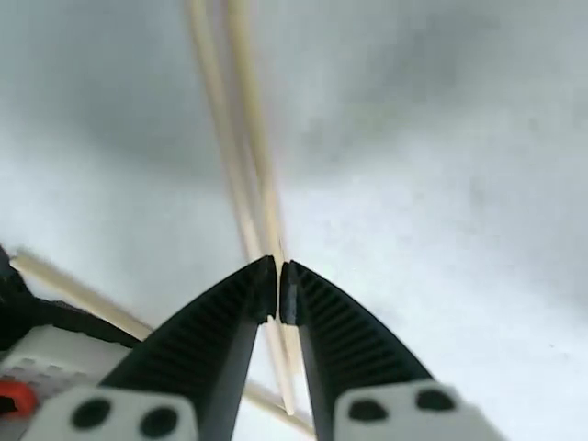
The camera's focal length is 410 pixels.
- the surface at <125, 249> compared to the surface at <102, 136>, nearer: the surface at <102, 136>
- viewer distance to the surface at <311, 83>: 5 inches
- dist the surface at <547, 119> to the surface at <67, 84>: 6 inches
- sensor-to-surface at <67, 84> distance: 5 inches
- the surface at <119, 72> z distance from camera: 5 inches
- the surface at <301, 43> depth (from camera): 4 inches
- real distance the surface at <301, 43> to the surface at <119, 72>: 2 inches
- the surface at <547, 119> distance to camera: 5 inches
